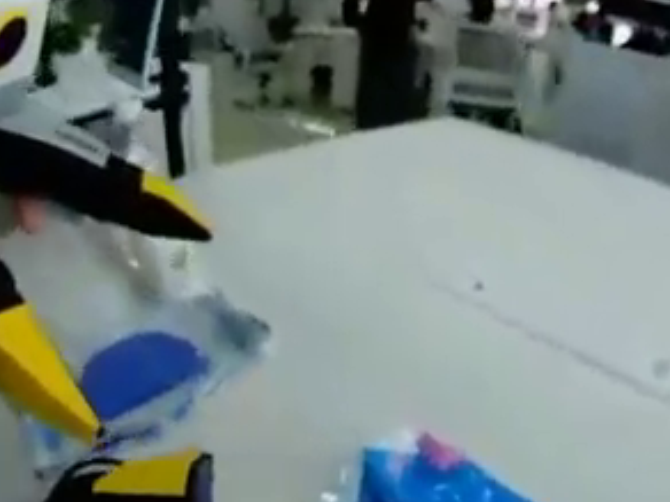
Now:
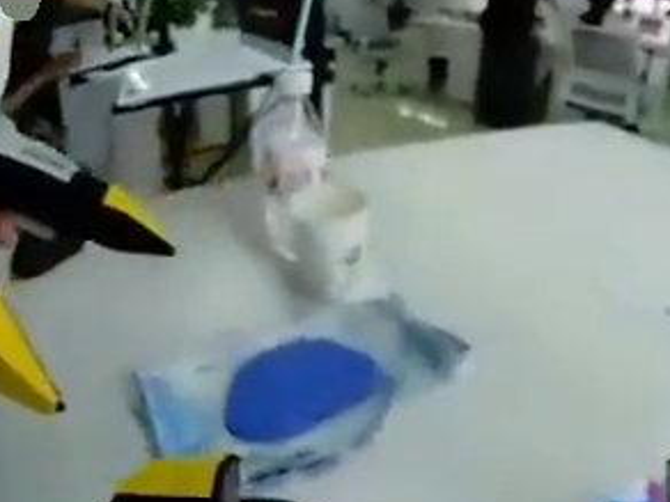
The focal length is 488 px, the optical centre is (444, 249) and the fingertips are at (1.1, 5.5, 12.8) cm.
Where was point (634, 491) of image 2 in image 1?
[400, 442]
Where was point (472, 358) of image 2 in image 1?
[274, 338]
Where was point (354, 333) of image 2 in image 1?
[182, 324]
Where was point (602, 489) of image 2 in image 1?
[371, 440]
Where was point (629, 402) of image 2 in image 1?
[422, 368]
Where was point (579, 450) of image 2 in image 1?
[367, 412]
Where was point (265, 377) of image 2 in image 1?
[108, 366]
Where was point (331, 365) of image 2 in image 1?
[161, 352]
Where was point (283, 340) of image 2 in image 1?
[125, 334]
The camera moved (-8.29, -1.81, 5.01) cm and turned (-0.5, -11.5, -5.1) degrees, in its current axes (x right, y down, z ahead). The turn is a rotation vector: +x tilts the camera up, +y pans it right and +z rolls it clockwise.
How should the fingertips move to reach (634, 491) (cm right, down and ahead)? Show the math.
In image 1: (400, 442)
Lens distortion: too large to triangulate
Depth by eye ~ 22.9 cm
Right of the camera ~ 10.4 cm
Down from the camera ~ 13.3 cm
From the fingertips = (right, down, depth) - fingertips = (10.4, 13.3, 22.9) - (1.1, 5.5, 12.8) = (9.3, 7.8, 10.1) cm
Between the fingers? no
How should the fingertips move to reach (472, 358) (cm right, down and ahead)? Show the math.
In image 1: (274, 338)
Lens distortion: too large to triangulate
Depth by eye ~ 35.9 cm
Right of the camera ~ 2.0 cm
Down from the camera ~ 8.2 cm
From the fingertips = (right, down, depth) - fingertips = (2.0, 8.2, 35.9) - (1.1, 5.5, 12.8) = (0.9, 2.7, 23.1) cm
Between the fingers? no
